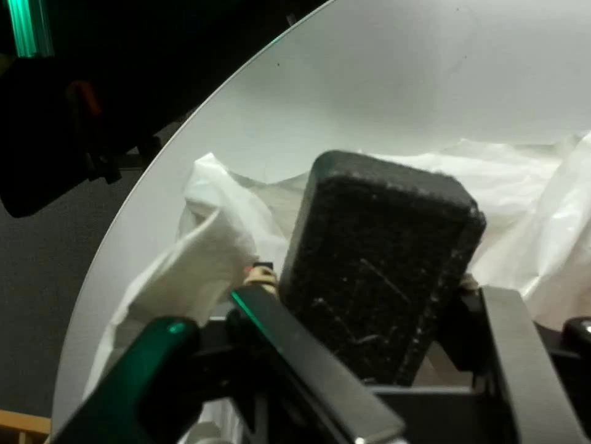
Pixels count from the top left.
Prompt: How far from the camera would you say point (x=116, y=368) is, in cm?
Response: 9.4

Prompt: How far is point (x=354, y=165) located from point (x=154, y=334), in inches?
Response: 2.9

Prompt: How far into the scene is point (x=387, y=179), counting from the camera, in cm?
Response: 13.2

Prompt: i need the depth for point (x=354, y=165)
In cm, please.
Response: 13.5

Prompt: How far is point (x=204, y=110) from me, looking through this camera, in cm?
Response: 29.6

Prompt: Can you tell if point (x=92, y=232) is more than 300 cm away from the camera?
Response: No.

